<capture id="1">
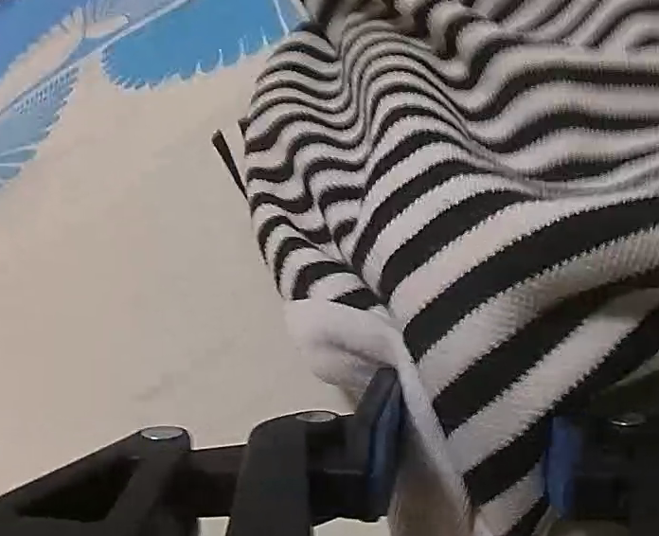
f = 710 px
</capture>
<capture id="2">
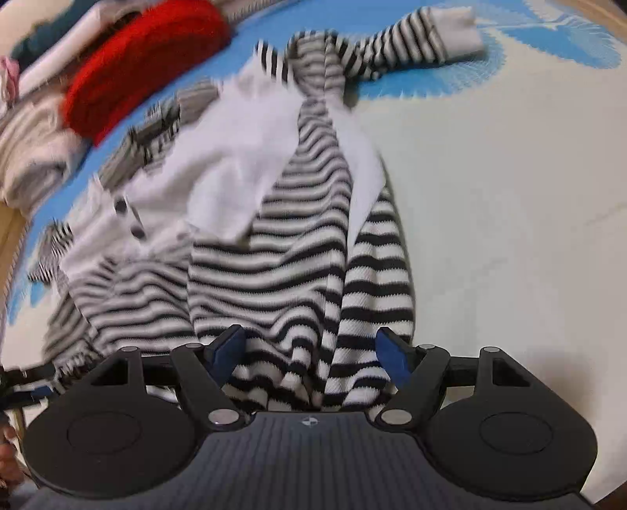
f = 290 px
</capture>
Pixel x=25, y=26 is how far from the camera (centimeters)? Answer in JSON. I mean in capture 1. {"result_cm": 68.0}
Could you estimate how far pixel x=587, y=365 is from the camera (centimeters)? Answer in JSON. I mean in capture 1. {"result_cm": 12.8}
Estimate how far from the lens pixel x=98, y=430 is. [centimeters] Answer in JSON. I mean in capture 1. {"result_cm": 25.2}
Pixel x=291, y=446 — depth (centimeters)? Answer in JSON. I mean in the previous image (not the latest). {"result_cm": 10.2}
